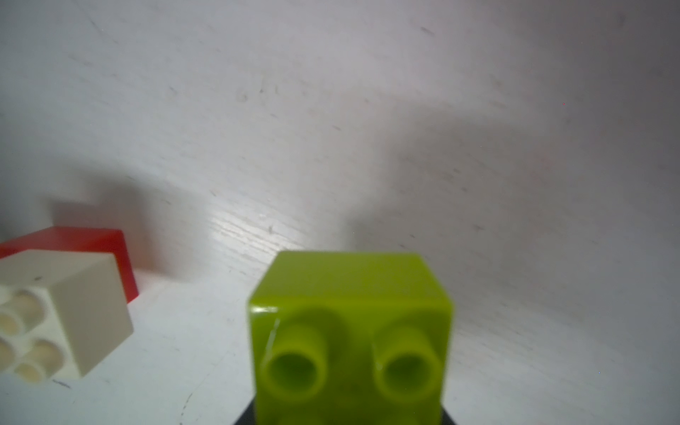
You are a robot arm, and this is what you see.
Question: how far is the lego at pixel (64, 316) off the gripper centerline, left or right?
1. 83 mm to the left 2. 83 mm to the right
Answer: 1

